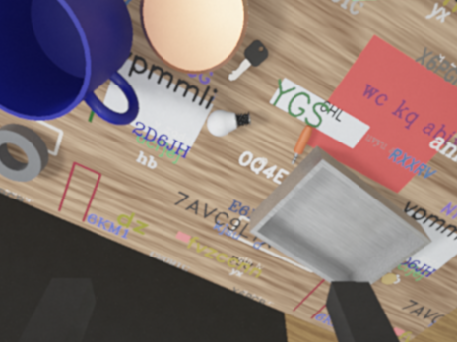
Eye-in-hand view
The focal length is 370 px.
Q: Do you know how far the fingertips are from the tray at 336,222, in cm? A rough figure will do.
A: 34 centimetres
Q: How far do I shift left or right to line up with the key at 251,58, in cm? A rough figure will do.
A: right: 3 centimetres
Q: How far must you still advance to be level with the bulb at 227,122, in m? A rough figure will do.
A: 0.26 metres
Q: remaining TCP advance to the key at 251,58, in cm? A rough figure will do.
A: 27 centimetres
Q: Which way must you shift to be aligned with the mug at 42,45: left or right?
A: left
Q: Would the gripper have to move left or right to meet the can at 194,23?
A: left
